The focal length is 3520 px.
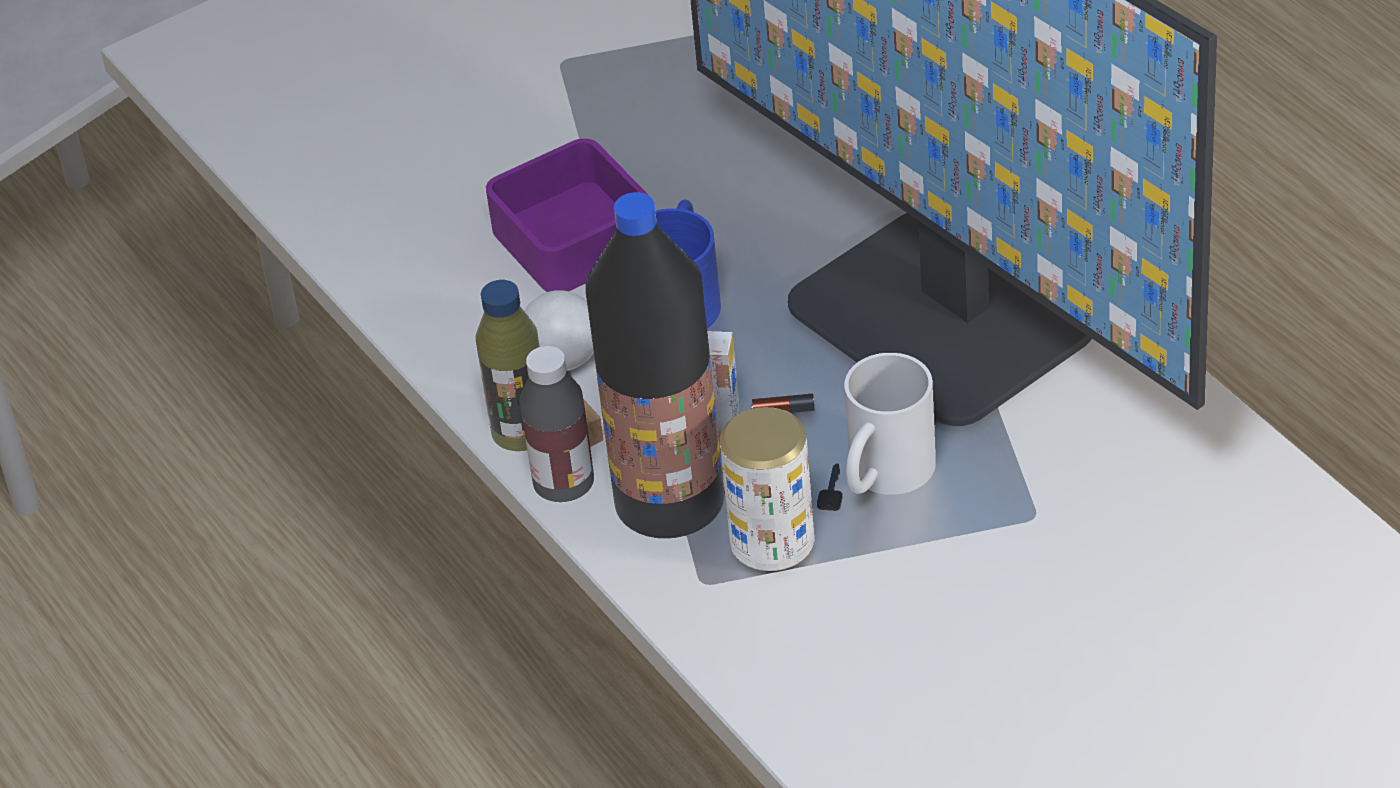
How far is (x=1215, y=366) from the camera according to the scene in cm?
384.3

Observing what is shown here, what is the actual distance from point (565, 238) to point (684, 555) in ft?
1.28

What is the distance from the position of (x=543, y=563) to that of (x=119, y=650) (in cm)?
45.1

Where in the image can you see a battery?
(787, 403)

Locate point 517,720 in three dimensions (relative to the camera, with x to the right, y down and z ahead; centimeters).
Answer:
(-18.5, 33.0, 356.0)

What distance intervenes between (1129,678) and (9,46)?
5.165ft

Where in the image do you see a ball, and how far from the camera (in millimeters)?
[563,325], 2865 millimeters

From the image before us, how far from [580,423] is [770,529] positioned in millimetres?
180

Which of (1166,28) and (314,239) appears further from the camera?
(314,239)

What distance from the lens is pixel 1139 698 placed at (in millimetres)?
2615

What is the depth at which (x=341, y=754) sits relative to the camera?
11.633ft

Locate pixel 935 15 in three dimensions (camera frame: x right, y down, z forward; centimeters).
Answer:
(17.9, -28.8, 268.0)

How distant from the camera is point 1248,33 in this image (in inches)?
167.03

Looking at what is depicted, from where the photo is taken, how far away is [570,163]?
3051mm

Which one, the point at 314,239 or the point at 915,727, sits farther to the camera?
the point at 314,239

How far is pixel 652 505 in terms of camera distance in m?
2.74

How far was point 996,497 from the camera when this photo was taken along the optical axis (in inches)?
109.13

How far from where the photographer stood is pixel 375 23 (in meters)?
3.26

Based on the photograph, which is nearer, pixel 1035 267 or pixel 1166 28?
pixel 1166 28
